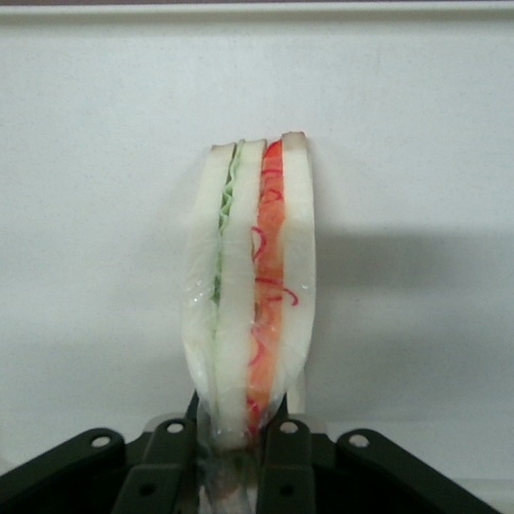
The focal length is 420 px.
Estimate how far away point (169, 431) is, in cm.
11.6
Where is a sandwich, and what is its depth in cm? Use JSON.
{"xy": [250, 289], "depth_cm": 14.0}
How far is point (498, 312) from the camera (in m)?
0.219
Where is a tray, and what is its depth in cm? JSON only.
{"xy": [487, 161], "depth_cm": 20.1}
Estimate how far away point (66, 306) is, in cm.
22.8
